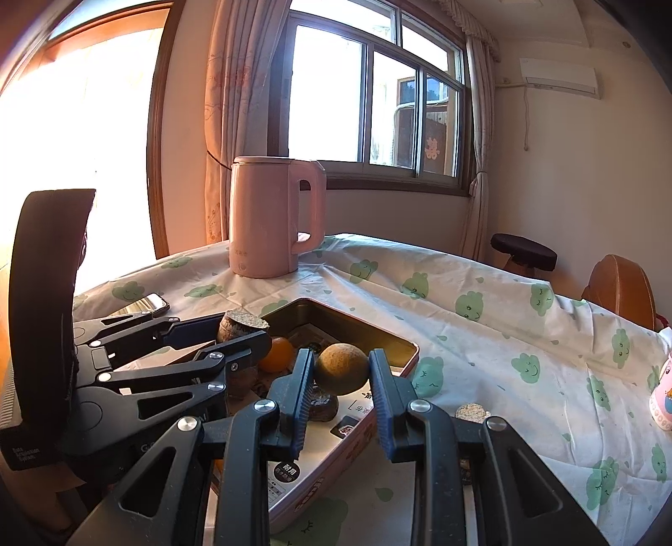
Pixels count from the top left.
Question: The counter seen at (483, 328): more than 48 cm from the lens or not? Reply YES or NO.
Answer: NO

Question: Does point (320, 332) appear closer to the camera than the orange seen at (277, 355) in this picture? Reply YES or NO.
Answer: NO

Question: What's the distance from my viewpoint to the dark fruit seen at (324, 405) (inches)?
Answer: 7.4

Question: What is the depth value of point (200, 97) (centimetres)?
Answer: 71.0

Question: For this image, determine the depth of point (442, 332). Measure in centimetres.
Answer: 31.7

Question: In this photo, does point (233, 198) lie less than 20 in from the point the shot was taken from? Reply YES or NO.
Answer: YES

